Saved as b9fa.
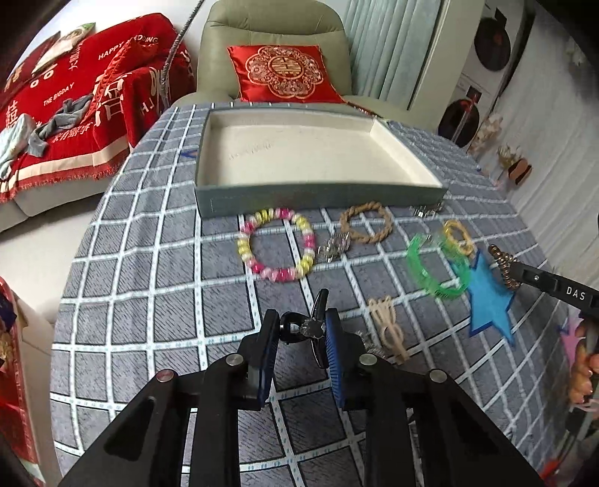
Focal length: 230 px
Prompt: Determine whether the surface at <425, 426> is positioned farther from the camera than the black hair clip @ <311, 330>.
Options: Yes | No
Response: No

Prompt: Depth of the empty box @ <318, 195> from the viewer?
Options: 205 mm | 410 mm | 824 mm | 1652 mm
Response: 205 mm

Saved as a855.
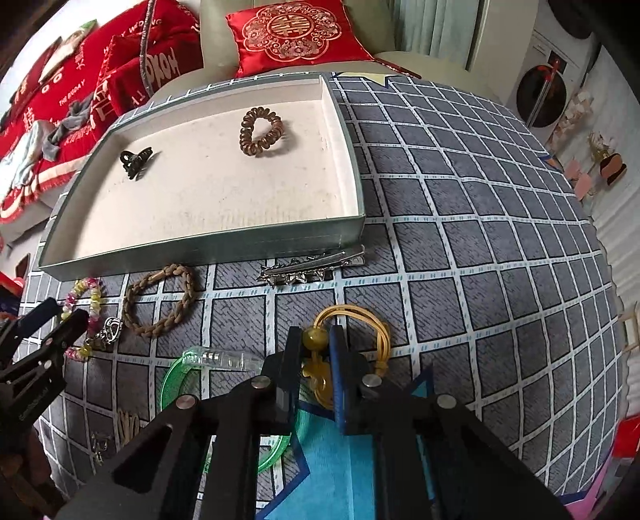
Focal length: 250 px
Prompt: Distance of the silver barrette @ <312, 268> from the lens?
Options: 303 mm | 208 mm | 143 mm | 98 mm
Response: 143 mm

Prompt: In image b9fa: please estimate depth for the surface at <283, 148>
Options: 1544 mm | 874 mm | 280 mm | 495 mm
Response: 280 mm

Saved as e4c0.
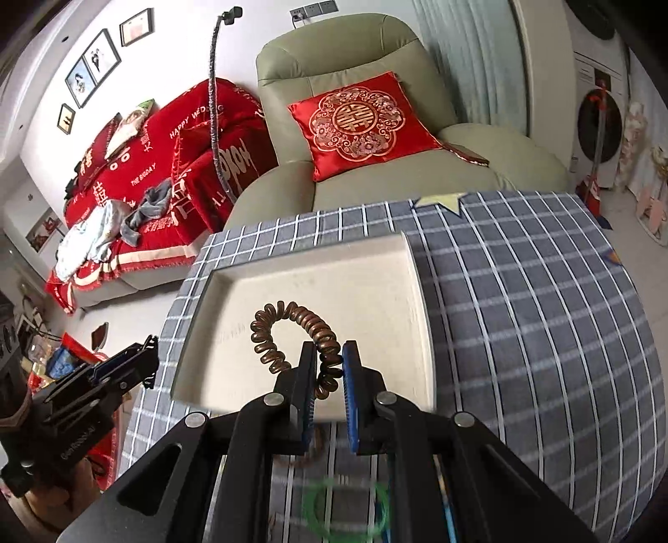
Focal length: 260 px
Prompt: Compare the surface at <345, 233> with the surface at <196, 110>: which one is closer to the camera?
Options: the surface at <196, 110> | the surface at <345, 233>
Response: the surface at <345, 233>

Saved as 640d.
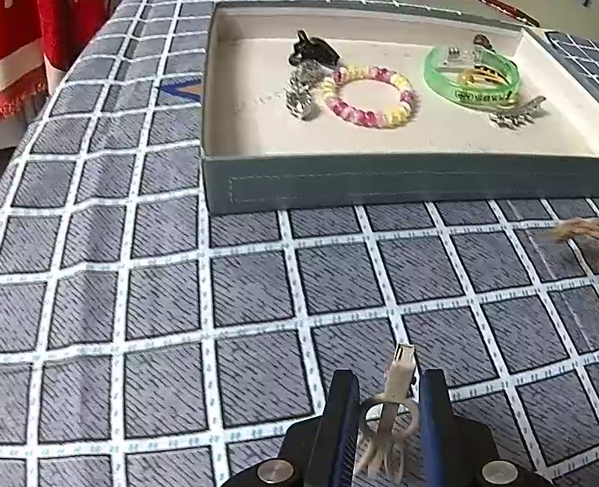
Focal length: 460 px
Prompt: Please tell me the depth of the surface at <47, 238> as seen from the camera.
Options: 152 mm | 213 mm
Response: 213 mm

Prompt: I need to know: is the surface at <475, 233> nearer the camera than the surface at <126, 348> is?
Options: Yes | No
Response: No

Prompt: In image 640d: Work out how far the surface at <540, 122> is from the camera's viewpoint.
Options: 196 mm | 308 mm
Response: 308 mm

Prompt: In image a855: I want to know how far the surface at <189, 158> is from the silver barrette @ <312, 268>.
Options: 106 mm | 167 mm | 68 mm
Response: 167 mm

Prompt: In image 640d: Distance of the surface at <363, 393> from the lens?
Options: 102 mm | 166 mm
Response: 166 mm

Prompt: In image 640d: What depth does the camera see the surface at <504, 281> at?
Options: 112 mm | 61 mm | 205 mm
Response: 205 mm

